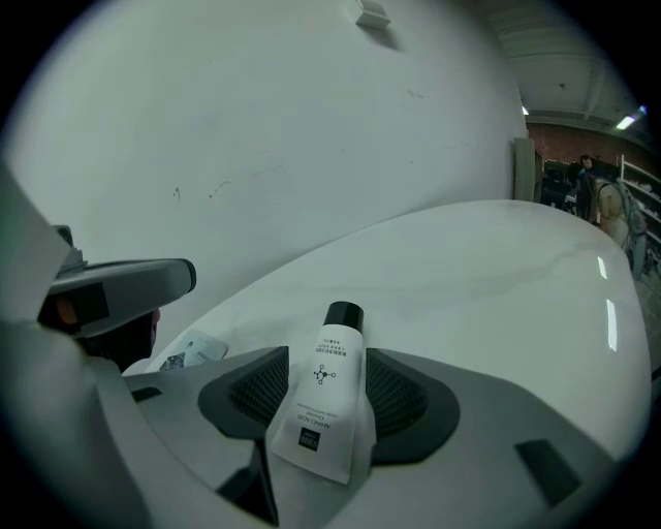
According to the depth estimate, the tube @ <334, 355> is 0.10 metres from the camera.
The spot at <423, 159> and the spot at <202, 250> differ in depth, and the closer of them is the spot at <202, 250>.
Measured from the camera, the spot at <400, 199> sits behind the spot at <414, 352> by 0.25 metres.
